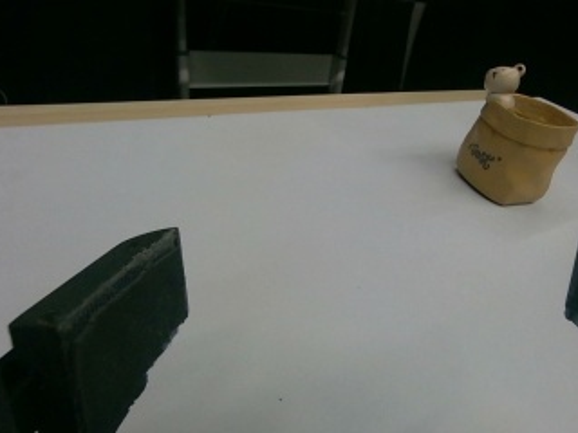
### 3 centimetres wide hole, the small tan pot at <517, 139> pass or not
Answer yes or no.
No

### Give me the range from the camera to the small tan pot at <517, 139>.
31.1 centimetres

